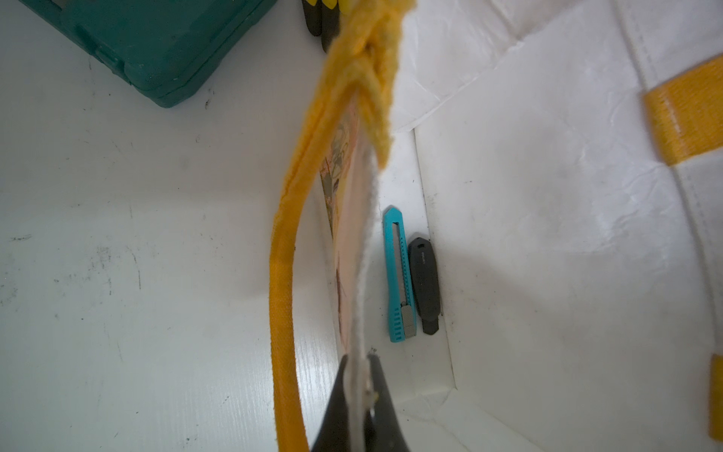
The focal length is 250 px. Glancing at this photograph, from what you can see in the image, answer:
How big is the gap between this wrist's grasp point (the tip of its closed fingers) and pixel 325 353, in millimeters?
197

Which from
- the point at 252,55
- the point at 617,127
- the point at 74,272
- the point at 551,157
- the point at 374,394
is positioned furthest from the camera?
the point at 252,55

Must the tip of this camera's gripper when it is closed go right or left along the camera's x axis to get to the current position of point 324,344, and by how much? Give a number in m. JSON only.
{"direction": "left", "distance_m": 0.039}

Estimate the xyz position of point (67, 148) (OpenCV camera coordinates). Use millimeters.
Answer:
(-254, -63, 218)

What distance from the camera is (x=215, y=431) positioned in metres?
0.239

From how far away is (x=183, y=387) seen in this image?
0.767 feet

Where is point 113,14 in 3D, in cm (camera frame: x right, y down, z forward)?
(-18.4, -14.8, 18.8)

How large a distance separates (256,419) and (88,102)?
0.316 metres

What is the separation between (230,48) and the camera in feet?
0.818

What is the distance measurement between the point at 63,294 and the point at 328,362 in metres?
0.240

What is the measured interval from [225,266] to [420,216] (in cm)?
21.7

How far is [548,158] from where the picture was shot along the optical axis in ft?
0.637

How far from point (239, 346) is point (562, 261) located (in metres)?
0.302

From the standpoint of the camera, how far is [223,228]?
0.250 metres

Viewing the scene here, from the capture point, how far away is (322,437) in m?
0.061

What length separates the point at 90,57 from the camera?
22.7cm

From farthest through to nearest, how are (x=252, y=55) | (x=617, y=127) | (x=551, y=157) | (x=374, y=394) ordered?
(x=252, y=55)
(x=551, y=157)
(x=617, y=127)
(x=374, y=394)

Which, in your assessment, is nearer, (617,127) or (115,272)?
(617,127)

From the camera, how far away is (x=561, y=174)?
0.192 meters

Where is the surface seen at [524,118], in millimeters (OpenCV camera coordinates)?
(126, -77, 192)

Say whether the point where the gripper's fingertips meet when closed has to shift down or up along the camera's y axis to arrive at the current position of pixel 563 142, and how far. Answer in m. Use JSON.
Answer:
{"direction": "up", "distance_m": 0.106}

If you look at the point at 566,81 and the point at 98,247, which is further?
the point at 98,247

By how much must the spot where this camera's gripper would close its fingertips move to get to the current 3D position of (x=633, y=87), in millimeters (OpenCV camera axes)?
(145, -119, 38)

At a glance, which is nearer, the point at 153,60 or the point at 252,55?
the point at 153,60

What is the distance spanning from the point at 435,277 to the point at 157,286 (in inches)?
11.15

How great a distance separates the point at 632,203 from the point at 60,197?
0.438 metres

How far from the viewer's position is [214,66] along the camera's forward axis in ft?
0.811
